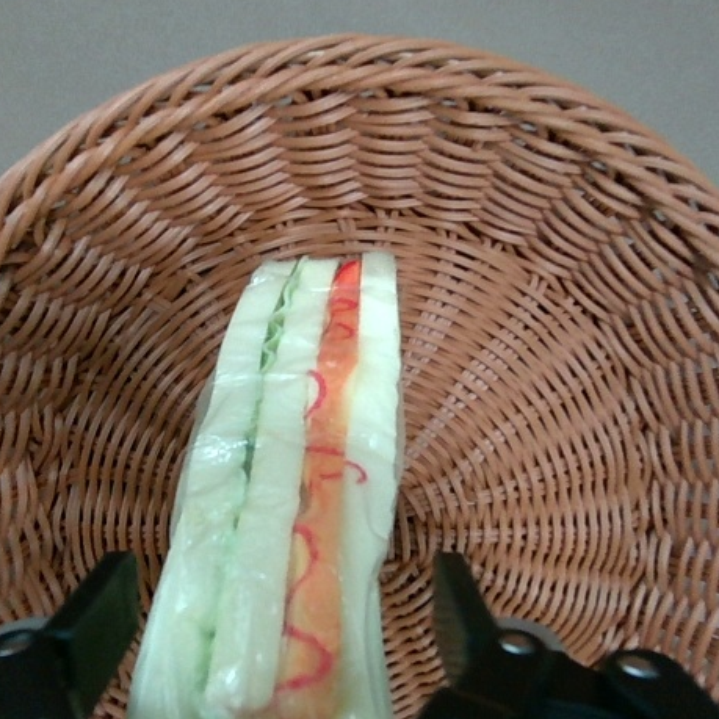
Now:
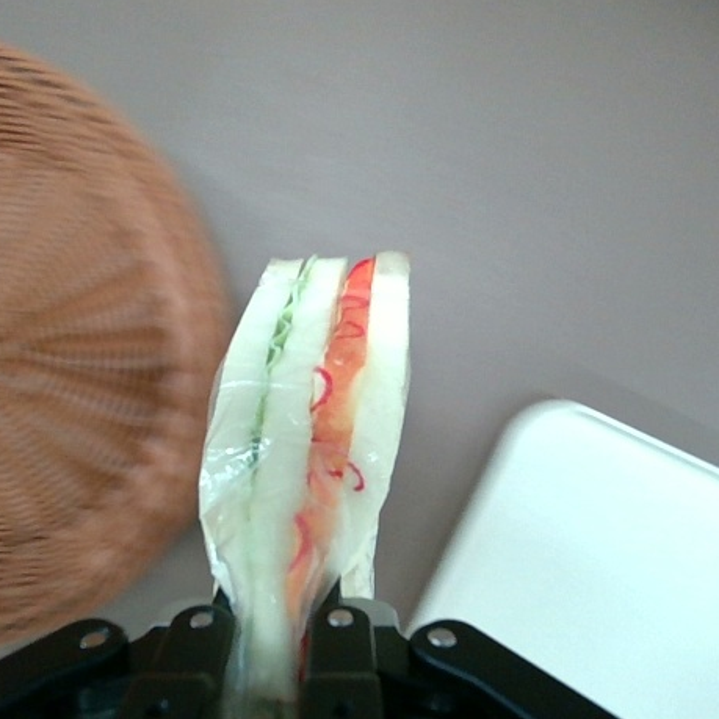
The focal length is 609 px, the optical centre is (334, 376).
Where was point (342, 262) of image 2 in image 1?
moved
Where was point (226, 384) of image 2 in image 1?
moved
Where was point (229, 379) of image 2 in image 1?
moved
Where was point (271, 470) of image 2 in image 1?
moved
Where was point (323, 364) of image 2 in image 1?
moved
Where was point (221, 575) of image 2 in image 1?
on the gripper
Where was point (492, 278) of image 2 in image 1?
out of view
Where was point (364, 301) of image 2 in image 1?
moved
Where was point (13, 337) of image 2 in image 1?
[432, 520]
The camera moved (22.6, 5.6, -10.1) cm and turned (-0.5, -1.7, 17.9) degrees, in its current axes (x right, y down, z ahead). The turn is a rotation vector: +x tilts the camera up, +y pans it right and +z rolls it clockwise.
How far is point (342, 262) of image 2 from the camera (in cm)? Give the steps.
Same point in image 1: it moved, so can't triangulate
Estimated depth ≈ 19.1 cm
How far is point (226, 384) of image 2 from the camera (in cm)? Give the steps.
Same point in image 1: it moved, so can't triangulate
Estimated depth ≈ 16.0 cm
